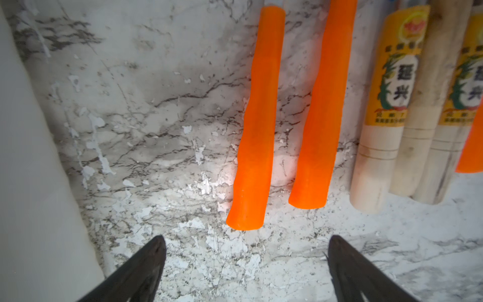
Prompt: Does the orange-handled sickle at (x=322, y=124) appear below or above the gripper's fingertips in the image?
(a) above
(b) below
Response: a

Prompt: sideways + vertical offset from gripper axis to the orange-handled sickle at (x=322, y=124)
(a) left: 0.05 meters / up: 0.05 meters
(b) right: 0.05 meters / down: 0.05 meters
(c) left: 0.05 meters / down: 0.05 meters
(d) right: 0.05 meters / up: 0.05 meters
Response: d

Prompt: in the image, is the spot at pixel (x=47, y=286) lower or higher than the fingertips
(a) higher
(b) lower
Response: b

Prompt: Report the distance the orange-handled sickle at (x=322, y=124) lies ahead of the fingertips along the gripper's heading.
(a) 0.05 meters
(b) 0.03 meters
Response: a

